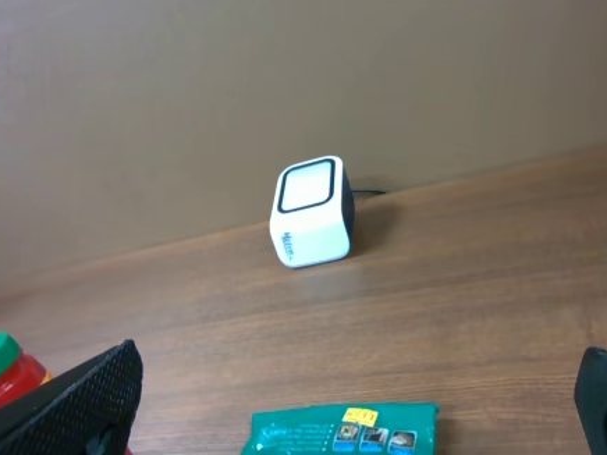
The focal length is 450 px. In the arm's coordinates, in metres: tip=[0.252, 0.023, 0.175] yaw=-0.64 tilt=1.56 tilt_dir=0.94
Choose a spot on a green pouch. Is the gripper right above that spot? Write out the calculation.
Green pouch: at (355, 427)
Where the gripper would land: below the image
Gap right in the image ≈ -0.055 m
Gap up in the image ≈ 0.124 m
Image right, in the arm's axes = (cos(yaw), sin(yaw)) = (cos(-0.64), sin(-0.64)) = (0.802, -0.597)
Image up, in the arm's axes = (-sin(yaw), cos(yaw)) = (0.597, 0.802)
Move = gap right · image right + gap up · image up = -0.055 · (0.802, -0.597) + 0.124 · (0.597, 0.802) = (0.030, 0.132) m
Target = tip + move = (0.252, 0.023) + (0.030, 0.132) = (0.282, 0.155) m
Length of the move = √(0.030² + 0.132²) = 0.135 m
Lined up (within 0.02 m)? 0.135 ≥ 0.02, so no
